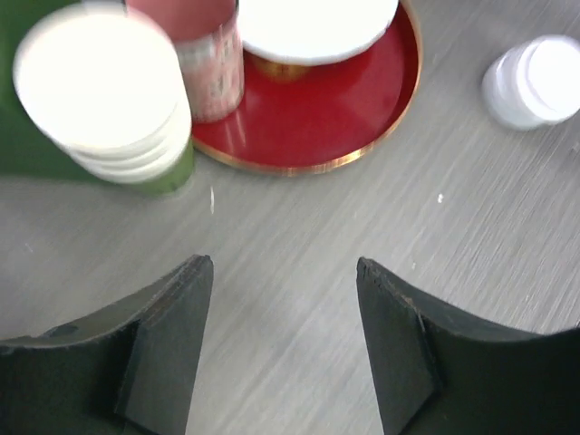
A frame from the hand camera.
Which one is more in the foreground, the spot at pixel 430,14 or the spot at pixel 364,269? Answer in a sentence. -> It looks like the spot at pixel 364,269 is nearer.
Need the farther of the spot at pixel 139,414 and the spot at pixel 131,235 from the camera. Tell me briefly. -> the spot at pixel 131,235
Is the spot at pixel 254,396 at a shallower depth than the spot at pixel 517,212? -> Yes
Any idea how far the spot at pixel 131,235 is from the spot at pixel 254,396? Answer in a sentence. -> My estimate is 7.5 inches.
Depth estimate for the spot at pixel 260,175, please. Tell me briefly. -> 14.6 inches.
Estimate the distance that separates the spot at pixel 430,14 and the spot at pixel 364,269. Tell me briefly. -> approx 17.0 inches
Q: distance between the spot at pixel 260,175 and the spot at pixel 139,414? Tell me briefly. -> Straight line: 12.1 inches.
